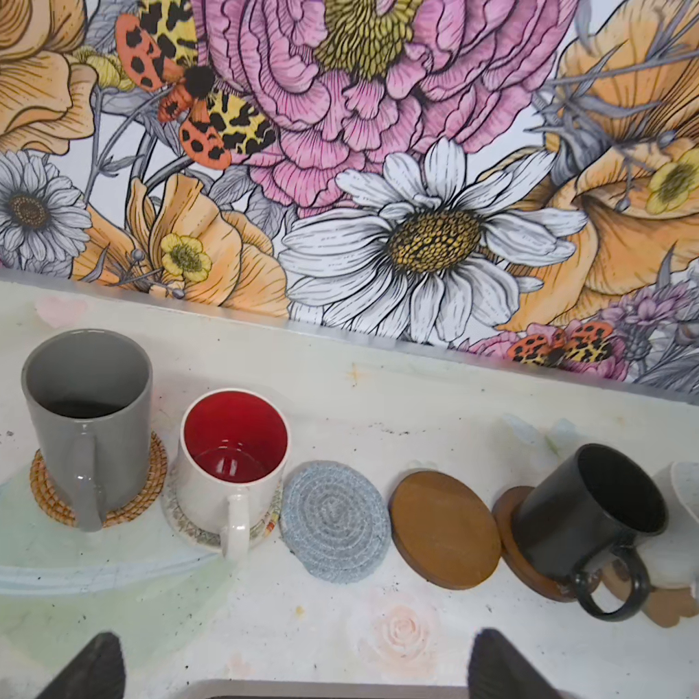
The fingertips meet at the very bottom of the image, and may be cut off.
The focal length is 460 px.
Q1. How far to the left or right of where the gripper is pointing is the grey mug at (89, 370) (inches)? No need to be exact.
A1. left by 6 in

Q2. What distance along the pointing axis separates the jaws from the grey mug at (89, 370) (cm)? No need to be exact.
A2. 26 cm

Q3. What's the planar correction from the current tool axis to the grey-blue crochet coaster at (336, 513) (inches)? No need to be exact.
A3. right by 1 in / down by 7 in

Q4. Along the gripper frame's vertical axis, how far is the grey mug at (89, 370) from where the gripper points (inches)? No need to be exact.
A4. down by 2 in

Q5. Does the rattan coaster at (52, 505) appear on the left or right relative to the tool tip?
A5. left

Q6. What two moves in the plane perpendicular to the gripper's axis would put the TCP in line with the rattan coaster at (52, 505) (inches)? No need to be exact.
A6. left by 8 in / down by 6 in

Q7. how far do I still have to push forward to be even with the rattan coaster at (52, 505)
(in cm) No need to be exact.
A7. 23 cm

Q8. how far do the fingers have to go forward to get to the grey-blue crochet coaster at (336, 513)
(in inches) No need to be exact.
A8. 11 in

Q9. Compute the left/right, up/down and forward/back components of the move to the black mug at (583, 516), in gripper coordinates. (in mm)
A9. right by 235 mm / down by 162 mm / forward by 232 mm

